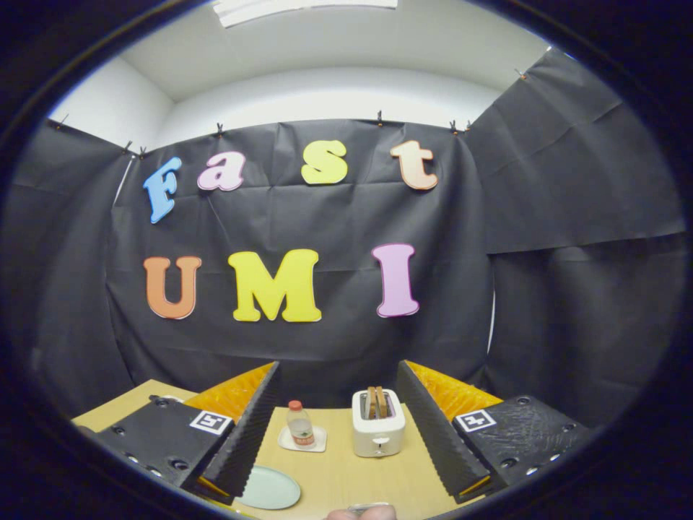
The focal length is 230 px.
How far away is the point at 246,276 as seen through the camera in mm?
819

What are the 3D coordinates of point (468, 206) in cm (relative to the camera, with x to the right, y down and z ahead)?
(50.4, -25.4, 84.7)

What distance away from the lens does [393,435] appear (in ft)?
1.151

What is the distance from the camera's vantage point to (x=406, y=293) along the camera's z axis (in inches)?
32.38

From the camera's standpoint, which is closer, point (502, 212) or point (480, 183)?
point (502, 212)

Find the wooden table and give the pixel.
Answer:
[342, 473]

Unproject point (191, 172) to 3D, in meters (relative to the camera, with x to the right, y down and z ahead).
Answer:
(-0.742, -0.492, 0.858)

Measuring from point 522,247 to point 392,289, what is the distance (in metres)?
0.509

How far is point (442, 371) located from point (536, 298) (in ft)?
1.634

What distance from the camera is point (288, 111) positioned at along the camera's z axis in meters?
1.027

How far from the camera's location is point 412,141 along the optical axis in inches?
37.02

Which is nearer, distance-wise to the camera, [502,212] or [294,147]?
[502,212]

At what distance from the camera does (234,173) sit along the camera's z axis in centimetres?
87.1

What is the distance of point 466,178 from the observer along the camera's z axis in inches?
34.33

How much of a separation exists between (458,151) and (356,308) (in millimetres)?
946

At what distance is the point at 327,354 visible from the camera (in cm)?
78.6

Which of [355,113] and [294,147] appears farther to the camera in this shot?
[355,113]

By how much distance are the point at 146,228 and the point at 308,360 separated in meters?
1.016
